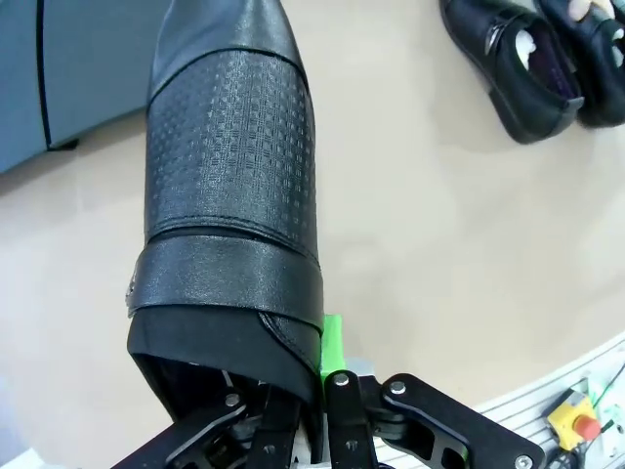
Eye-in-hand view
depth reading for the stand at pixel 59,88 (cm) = 28.2
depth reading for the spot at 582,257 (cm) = 34.8
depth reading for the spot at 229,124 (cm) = 10.9
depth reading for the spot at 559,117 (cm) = 27.9
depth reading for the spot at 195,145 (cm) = 10.7
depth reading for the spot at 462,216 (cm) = 35.1
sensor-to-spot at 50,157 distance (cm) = 35.4
